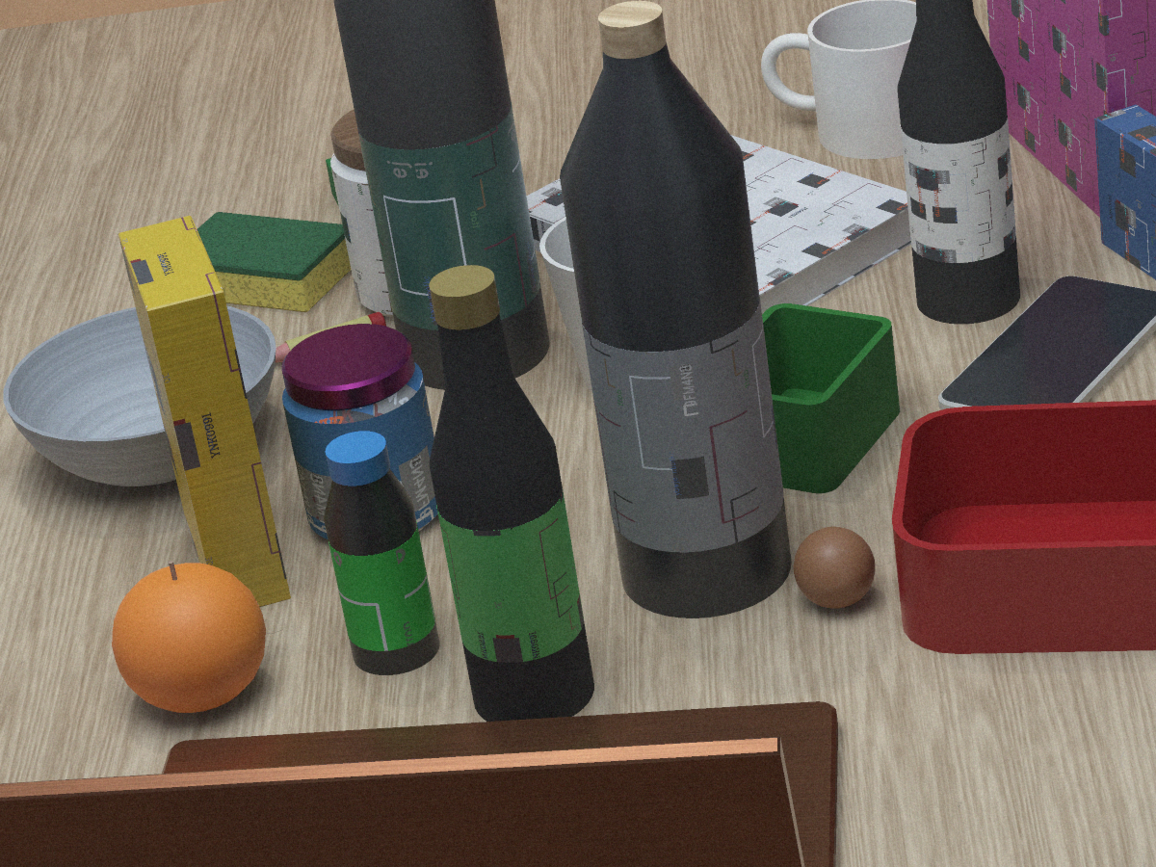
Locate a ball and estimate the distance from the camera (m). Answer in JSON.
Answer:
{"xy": [834, 567], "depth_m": 1.532}

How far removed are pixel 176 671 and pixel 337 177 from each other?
434mm

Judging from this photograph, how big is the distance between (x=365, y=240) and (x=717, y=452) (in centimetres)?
41.1

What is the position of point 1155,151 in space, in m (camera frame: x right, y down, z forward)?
(0.326, -0.159, 1.757)

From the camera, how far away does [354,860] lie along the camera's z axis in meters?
1.20

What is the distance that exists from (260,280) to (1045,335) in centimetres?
48.7

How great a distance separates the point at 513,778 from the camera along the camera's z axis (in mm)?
1152

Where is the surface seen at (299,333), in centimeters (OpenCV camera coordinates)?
(-16.9, -6.0, 188.7)

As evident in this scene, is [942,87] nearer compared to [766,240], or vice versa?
[942,87]

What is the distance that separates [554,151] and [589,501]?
44.3 centimetres

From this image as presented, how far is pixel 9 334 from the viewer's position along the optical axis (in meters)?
1.94

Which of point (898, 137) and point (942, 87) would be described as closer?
point (942, 87)

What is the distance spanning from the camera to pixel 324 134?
6.998 feet

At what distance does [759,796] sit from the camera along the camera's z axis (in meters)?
1.16

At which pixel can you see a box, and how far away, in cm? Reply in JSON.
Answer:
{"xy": [204, 405], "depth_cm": 156.6}

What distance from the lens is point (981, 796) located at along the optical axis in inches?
55.63

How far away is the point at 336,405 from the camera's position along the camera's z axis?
5.311ft

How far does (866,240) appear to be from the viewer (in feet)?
6.08

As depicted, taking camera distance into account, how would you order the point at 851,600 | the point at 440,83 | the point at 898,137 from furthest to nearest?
the point at 898,137 → the point at 440,83 → the point at 851,600
